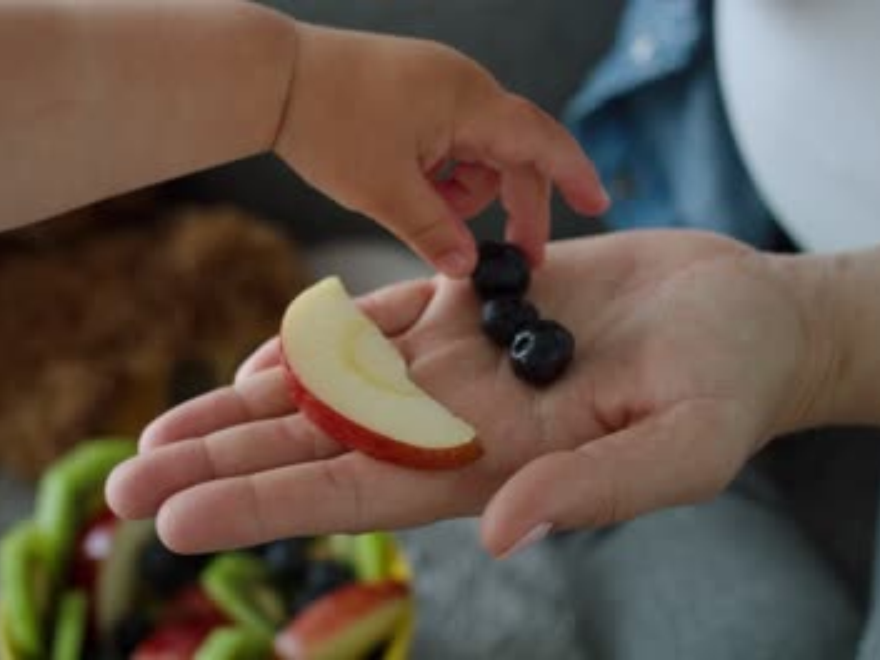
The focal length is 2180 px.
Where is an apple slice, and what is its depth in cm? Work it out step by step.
Position in the image: (366, 386)
Edges: (288, 308), (458, 466)
Size in pixels = sqrt((458 - 288)**2 + (466 - 308)**2) = 232 px
Real size ~ 5.6 cm
Depth = focal length * real size / size in pixels = 2180 * 5.6 / 232 = 52.6 cm
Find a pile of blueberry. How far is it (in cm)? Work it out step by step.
Position in the image: (518, 316)
Edges: (481, 243), (551, 381)
Size in pixels = sqrt((551 - 481)**2 + (381 - 243)**2) = 155 px
Real size ~ 3.8 cm
Depth = focal length * real size / size in pixels = 2180 * 3.8 / 155 = 53.4 cm
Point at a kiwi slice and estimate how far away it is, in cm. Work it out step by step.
Position in the image: (76, 493)
Edges: (48, 571), (106, 438)
Size in pixels = sqrt((106 - 48)**2 + (571 - 438)**2) = 145 px
Real size ~ 4.4 cm
Depth = focal length * real size / size in pixels = 2180 * 4.4 / 145 = 66.2 cm
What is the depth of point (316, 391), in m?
0.52
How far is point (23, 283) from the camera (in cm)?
75.3
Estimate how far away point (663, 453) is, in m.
0.49
